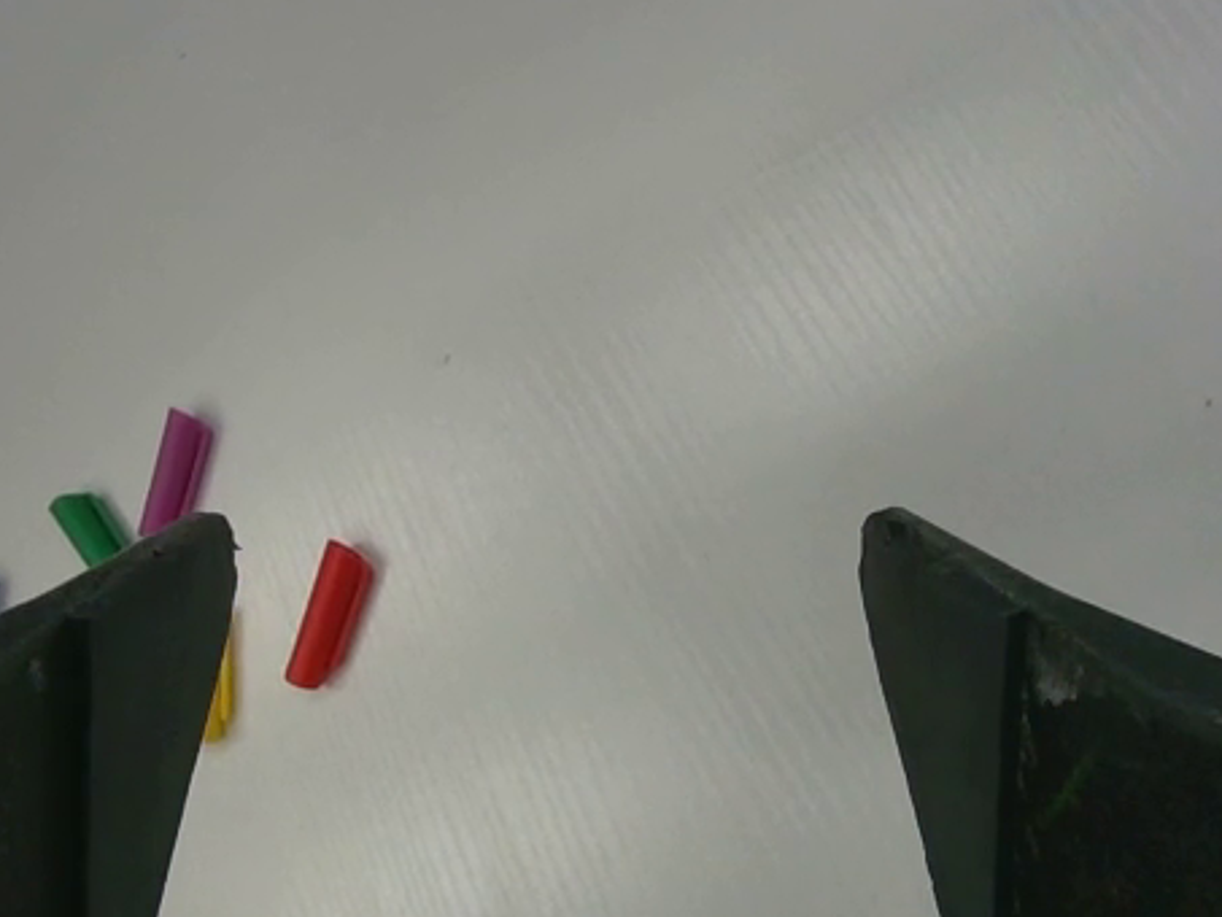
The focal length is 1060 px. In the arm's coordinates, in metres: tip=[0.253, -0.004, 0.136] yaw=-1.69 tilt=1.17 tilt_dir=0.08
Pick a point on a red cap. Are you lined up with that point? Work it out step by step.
Red cap: pixel (346, 570)
Going straight down, the gripper lands at: (758, 591)
Error right in the image ≈ -0.114 m
Error up in the image ≈ 0.009 m
Image right, in the arm's axes = (cos(yaw), sin(yaw)) = (cos(-1.69), sin(-1.69)) = (-0.119, -0.993)
Image up, in the arm's axes = (-sin(yaw), cos(yaw)) = (0.993, -0.119)
Move = error right · image right + error up · image up = -0.114 · (-0.119, -0.993) + 0.009 · (0.993, -0.119) = (0.023, 0.112) m
Target = tip + move = (0.253, -0.004) + (0.023, 0.112) = (0.276, 0.108) m
Distance to move = √(0.023² + 0.112²) = 0.114 m
Lined up (within 0.02 m)? 0.114 ≥ 0.02, so no
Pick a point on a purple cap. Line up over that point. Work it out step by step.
Purple cap: pixel (184, 454)
Going straight down, the gripper lands at: (758, 591)
Error right in the image ≈ -0.176 m
Error up in the image ≈ 0.047 m
Image right, in the arm's axes = (cos(yaw), sin(yaw)) = (cos(-1.69), sin(-1.69)) = (-0.119, -0.993)
Image up, in the arm's axes = (-sin(yaw), cos(yaw)) = (0.993, -0.119)
Move = error right · image right + error up · image up = -0.176 · (-0.119, -0.993) + 0.047 · (0.993, -0.119) = (0.068, 0.169) m
Target = tip + move = (0.253, -0.004) + (0.068, 0.169) = (0.321, 0.165) m
Distance to move = √(0.068² + 0.169²) = 0.182 m
Lined up to begin with (within 0.02 m)? 0.182 ≥ 0.02, so no
